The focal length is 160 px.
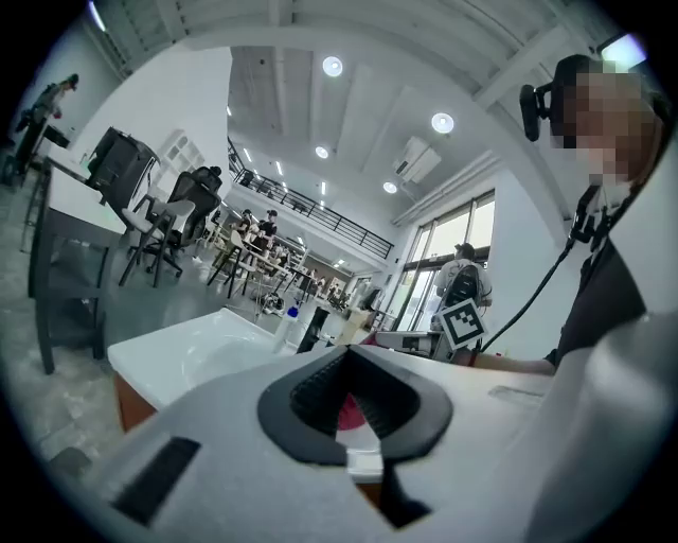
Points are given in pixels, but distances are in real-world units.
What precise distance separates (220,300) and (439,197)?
226.00 inches

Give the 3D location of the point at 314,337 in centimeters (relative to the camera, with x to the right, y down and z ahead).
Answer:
(-8.8, 20.8, 43.8)

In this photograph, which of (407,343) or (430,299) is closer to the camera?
(407,343)

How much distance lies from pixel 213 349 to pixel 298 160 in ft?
24.153

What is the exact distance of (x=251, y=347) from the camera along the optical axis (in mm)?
371

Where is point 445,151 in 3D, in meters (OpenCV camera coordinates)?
(2.791, -3.195, 3.414)

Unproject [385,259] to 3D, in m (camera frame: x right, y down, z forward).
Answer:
(1.700, -0.302, 6.568)

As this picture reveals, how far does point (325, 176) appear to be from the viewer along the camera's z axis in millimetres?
6197

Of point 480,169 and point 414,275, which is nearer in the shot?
point 480,169

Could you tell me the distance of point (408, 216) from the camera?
597.0 cm

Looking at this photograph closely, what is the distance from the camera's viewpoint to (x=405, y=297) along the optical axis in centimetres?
473.2

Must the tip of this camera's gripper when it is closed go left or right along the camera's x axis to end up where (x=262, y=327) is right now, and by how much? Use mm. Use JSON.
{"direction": "left", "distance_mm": 886}

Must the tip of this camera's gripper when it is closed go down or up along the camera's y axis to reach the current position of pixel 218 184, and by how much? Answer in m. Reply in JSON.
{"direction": "up", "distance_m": 0.914}

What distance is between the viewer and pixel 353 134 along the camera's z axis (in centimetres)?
455.3

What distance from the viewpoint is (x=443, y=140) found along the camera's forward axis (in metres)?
3.192

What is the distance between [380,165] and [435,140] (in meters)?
2.238

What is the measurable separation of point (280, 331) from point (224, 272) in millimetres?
3069

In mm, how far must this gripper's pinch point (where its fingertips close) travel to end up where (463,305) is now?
214

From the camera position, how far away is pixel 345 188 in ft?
21.235

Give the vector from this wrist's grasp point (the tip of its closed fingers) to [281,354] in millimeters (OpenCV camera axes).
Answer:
(-192, 205, 305)

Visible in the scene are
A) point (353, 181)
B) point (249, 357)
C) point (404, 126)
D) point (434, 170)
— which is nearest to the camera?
point (249, 357)

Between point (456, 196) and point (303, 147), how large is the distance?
19.362 ft

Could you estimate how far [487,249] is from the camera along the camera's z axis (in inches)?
97.15

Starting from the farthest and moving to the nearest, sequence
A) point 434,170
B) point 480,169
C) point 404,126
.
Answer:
point 434,170
point 404,126
point 480,169

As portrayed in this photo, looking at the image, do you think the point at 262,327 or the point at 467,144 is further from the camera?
the point at 467,144

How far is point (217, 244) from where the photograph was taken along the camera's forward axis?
2.102m

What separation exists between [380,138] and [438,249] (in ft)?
12.764
